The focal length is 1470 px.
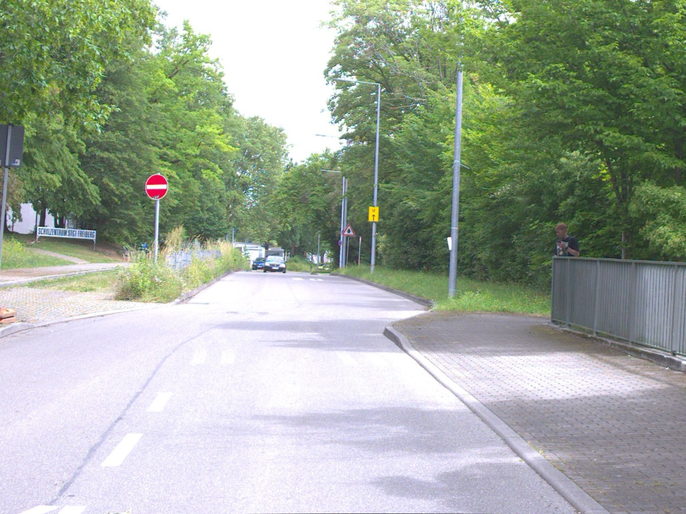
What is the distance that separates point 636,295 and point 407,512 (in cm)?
1153

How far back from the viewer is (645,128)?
20.1 metres

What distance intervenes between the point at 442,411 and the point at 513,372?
3.61m

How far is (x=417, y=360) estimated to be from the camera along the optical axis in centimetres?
1831

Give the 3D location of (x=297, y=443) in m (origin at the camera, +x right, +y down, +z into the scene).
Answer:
(-0.33, 1.37, 10.84)

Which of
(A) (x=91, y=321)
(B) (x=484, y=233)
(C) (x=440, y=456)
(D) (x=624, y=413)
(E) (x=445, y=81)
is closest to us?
(C) (x=440, y=456)

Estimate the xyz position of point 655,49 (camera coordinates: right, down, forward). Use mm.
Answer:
(4232, -2789, 19820)

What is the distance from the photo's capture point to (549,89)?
19.5 meters

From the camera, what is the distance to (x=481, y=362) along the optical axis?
17.7 meters

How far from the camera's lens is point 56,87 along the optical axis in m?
19.1

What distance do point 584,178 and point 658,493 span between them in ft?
75.2

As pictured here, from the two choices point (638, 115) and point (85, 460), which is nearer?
point (85, 460)

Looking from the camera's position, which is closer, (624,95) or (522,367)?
(522,367)

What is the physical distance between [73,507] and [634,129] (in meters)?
13.5

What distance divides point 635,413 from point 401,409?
2.05 meters

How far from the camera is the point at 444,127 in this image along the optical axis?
54.5 meters

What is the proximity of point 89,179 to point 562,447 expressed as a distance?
2725 inches

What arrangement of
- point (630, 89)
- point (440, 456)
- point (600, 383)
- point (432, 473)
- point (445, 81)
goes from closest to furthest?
point (432, 473), point (440, 456), point (600, 383), point (630, 89), point (445, 81)

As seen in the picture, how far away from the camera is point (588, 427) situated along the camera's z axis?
460 inches

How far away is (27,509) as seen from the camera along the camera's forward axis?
821 cm

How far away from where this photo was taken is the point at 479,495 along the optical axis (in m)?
8.81

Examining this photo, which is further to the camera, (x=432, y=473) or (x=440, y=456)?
(x=440, y=456)

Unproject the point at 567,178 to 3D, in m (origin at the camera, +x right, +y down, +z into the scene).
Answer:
(4.91, -1.71, 32.15)
